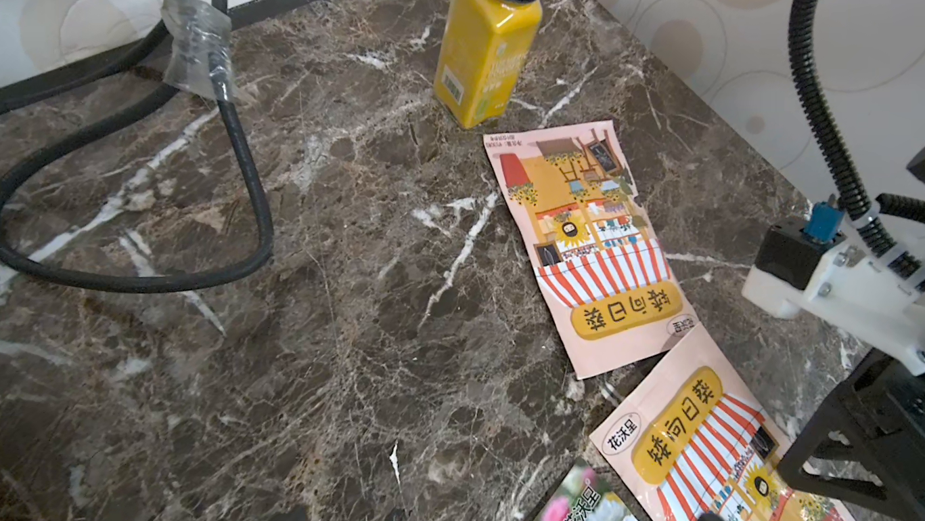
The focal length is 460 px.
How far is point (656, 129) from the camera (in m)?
0.394
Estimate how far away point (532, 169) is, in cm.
33.1
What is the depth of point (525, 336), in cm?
27.6
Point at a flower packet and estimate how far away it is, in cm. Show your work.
Location: (610, 290)
Edges: (543, 129), (642, 358)
Size in the image = sqrt((642 - 543)**2 + (358 - 129)**2) = 249 px
Actual size ~ 17.3 cm
Depth = focal length * actual size / size in the image = 460 * 17.3 / 249 = 32.0 cm
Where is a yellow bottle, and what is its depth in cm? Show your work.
Location: (493, 19)
Edges: (447, 16), (534, 36)
Size in the image = sqrt((534 - 447)**2 + (36 - 16)**2) = 89 px
Actual size ~ 5.3 cm
Depth = focal length * actual size / size in the image = 460 * 5.3 / 89 = 27.4 cm
